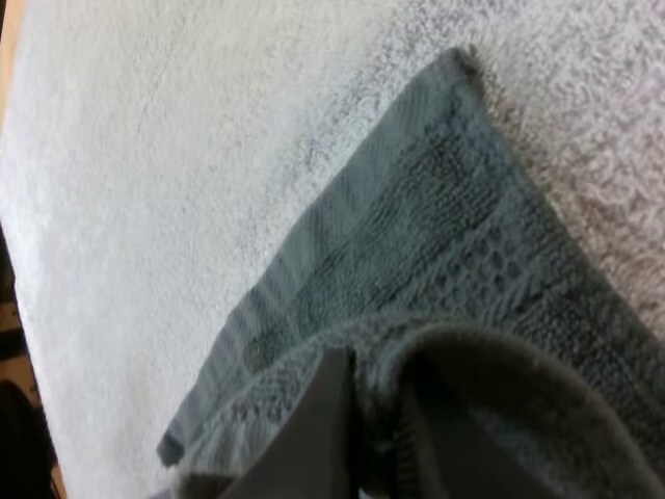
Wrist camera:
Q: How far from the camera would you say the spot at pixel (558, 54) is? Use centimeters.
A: Close to 14.6 cm.
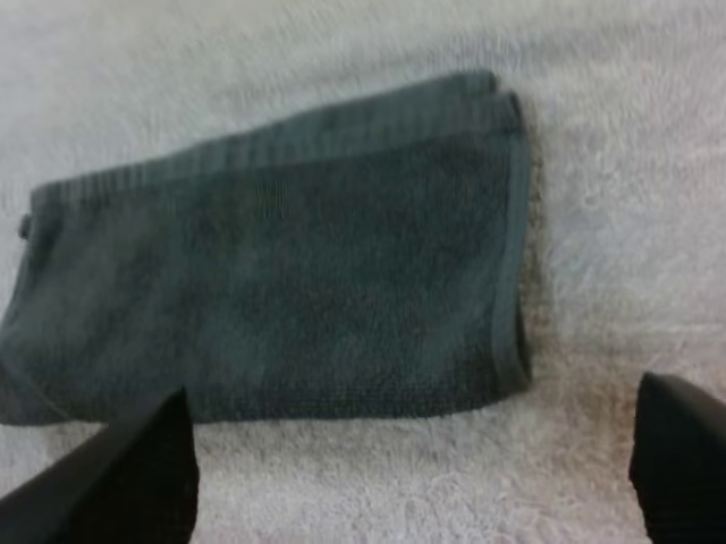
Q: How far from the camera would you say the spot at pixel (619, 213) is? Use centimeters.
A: Close to 26.3 cm.
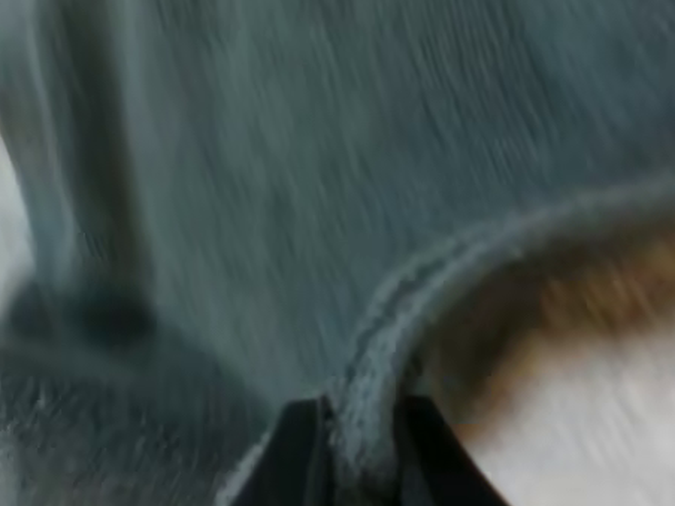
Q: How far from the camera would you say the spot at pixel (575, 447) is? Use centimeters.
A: Close to 20.5 cm.
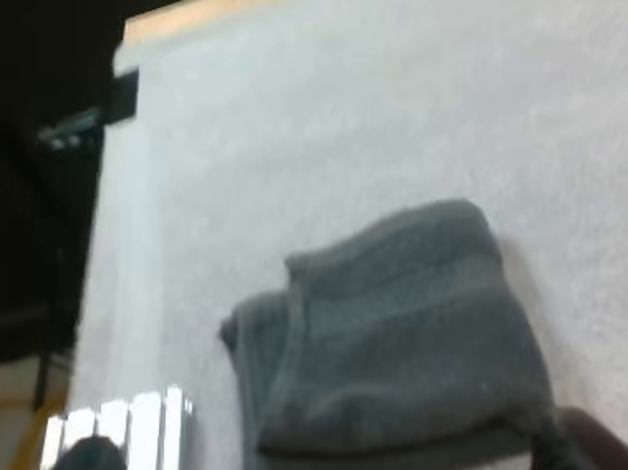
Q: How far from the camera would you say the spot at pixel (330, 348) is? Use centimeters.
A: Close to 52.8 cm.
